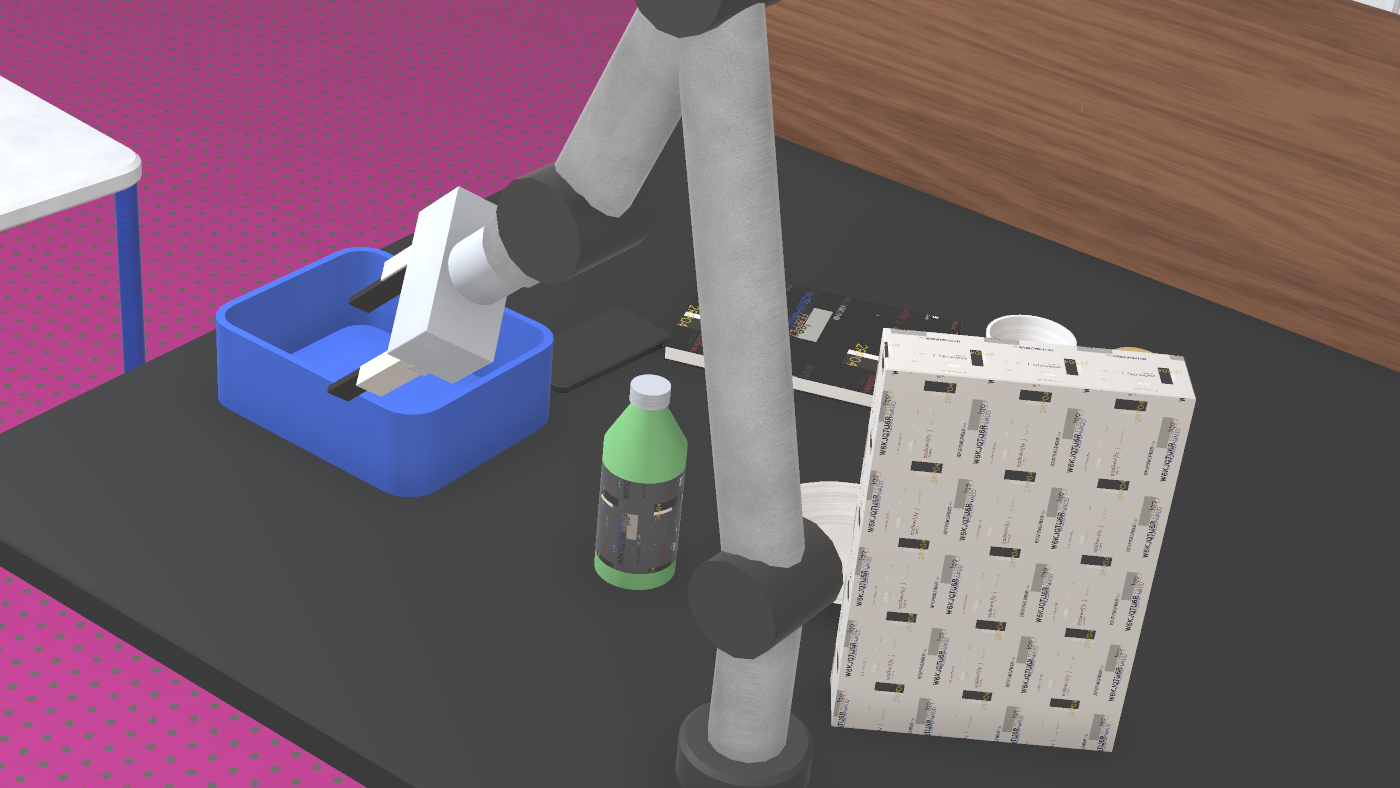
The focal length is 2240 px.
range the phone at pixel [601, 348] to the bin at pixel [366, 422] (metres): 0.29
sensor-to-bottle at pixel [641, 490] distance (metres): 1.66
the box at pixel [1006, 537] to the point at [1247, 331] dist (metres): 0.74
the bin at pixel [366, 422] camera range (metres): 1.77
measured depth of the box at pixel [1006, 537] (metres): 1.50
